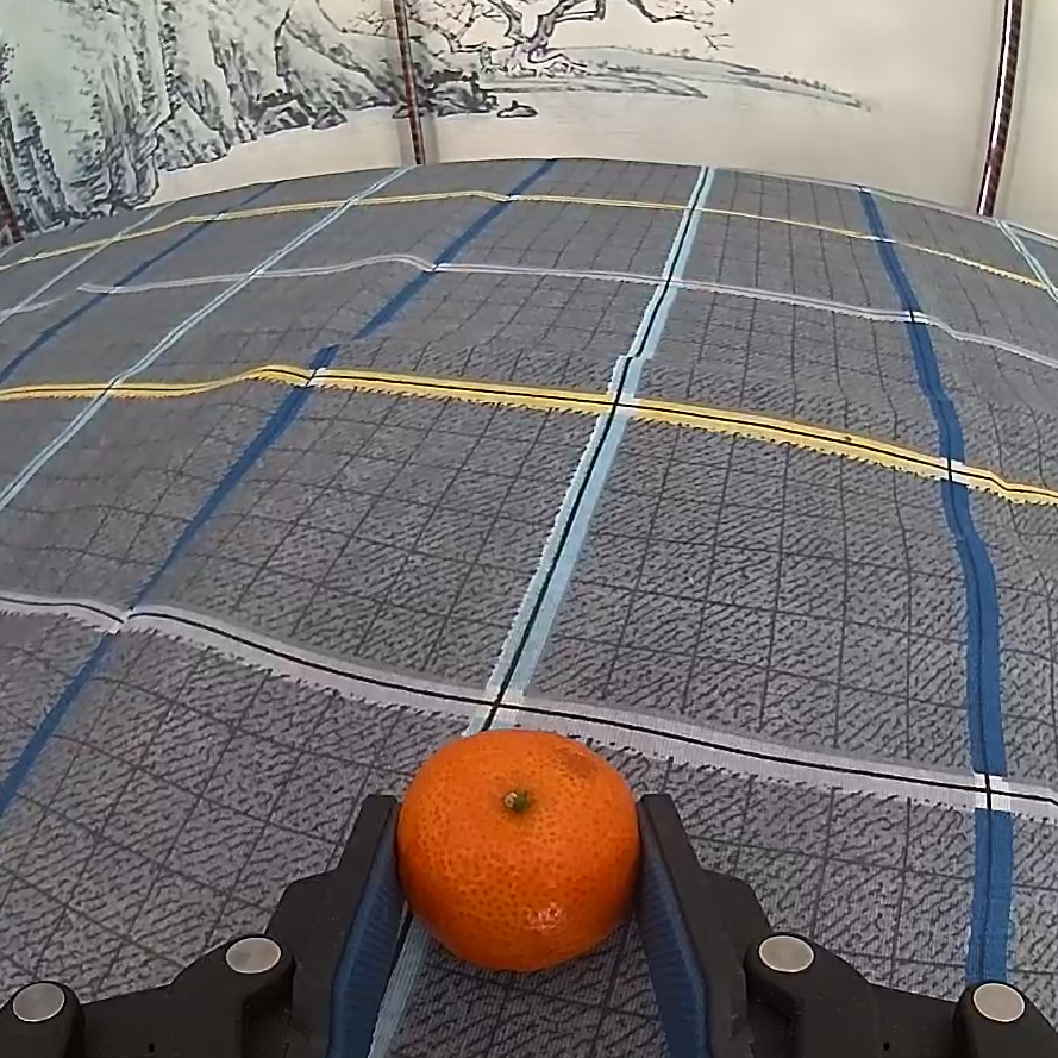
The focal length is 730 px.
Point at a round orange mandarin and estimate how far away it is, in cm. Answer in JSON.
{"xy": [519, 849], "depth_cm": 10.0}
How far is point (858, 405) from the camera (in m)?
0.210
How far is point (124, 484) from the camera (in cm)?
21.3
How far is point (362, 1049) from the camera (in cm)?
7.5
